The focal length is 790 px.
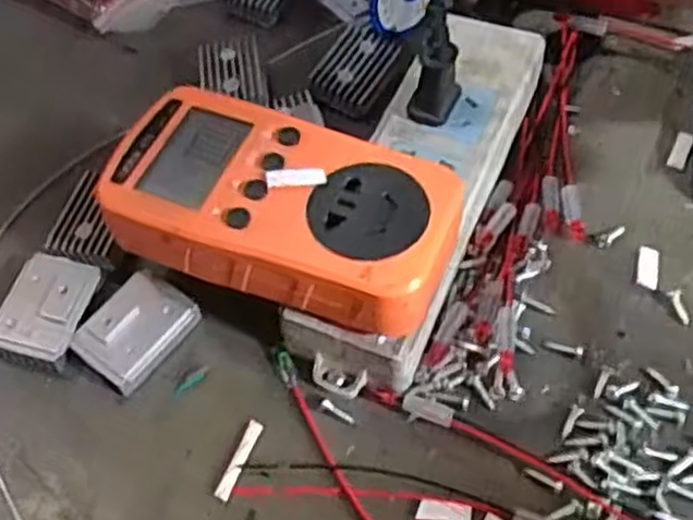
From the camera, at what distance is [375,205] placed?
279 mm

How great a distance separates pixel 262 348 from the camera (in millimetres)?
321

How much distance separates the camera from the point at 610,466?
295mm

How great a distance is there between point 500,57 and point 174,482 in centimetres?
23.3

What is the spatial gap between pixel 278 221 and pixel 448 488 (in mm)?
114

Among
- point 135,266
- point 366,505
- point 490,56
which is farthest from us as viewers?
point 490,56

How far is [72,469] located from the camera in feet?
0.974

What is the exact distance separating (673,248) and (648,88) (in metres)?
0.097

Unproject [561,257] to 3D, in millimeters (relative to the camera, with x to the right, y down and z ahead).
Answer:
(91, -1, 344)

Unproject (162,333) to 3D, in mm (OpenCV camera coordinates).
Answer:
(-73, 29, 312)

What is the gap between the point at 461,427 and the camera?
300mm

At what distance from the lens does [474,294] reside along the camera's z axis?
1.074 feet

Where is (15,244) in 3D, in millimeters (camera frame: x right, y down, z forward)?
(-152, -7, 353)

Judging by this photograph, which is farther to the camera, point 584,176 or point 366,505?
point 584,176

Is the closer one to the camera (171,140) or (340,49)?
(171,140)

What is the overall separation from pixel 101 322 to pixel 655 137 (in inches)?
10.55

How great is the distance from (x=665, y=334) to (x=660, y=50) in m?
0.167

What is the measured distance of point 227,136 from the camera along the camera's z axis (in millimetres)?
300

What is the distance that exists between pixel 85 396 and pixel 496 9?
286mm

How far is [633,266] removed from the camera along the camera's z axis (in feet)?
1.126

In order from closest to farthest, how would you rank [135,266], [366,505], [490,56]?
[366,505] < [135,266] < [490,56]

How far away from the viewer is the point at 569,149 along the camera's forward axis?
1.227ft
